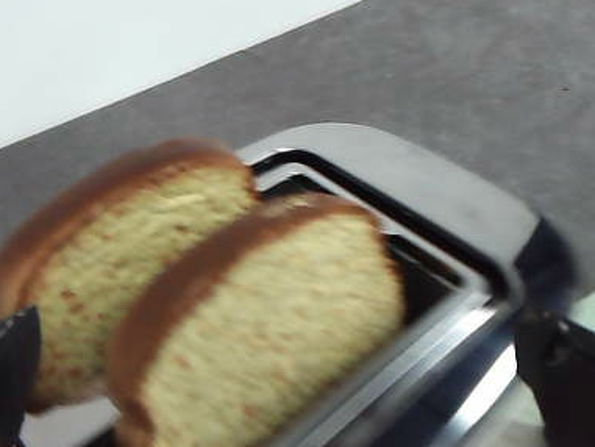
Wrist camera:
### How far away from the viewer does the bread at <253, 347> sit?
21cm, roughly.

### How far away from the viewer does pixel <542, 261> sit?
26cm, roughly.

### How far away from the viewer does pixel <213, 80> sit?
72cm, roughly.

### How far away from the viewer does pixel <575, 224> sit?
55cm, roughly.

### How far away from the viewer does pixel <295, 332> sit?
22cm, roughly.

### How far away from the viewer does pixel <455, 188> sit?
30cm, roughly.

